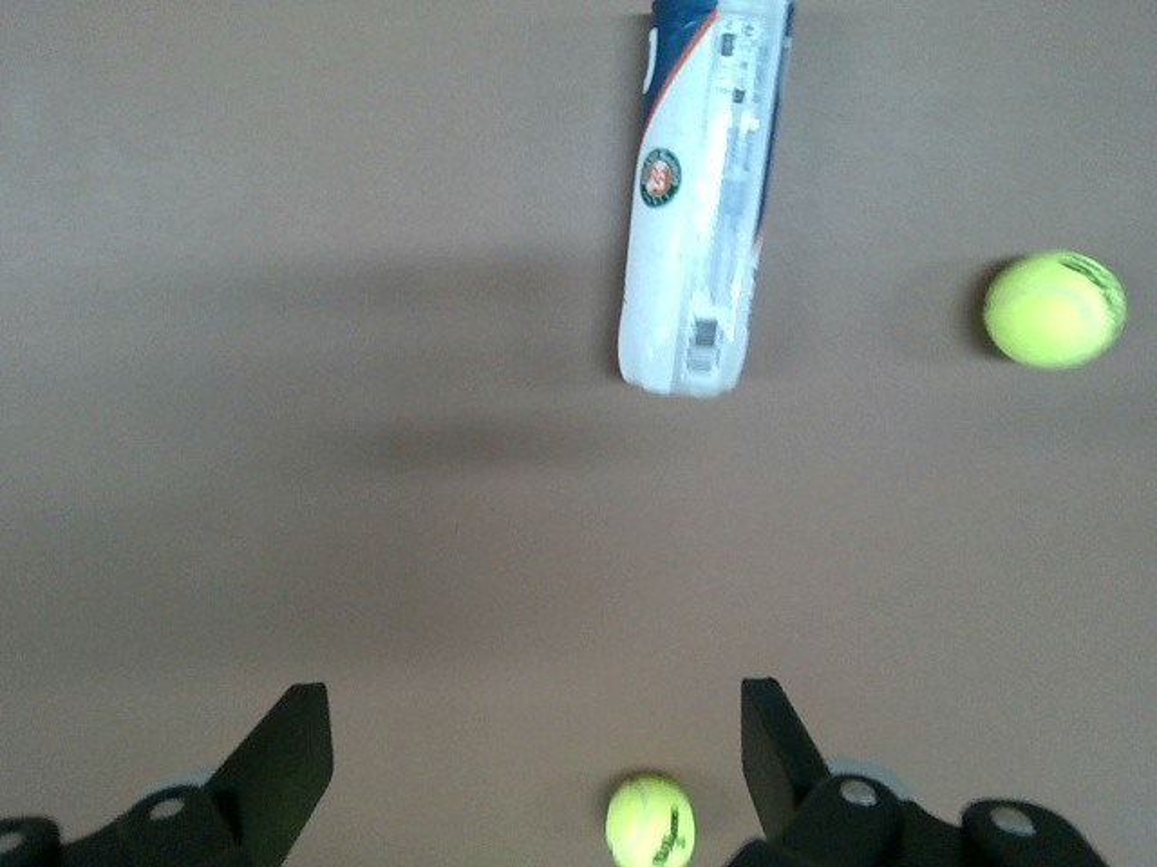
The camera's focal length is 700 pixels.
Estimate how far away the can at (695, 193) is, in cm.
36.3
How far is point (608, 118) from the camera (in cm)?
41.3
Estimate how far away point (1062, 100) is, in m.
0.402
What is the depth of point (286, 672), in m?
0.537
